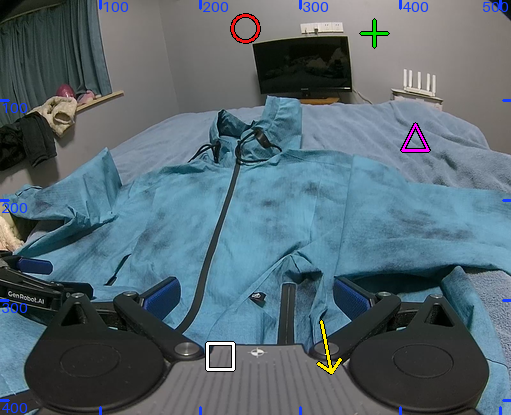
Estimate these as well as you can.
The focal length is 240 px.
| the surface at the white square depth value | 0.06 meters. |
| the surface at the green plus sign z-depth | 1.37 meters. |
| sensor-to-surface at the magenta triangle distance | 0.69 meters. |
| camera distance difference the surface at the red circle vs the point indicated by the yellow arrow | 1.73 meters. |
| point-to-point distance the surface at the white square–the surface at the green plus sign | 2.33 meters. |
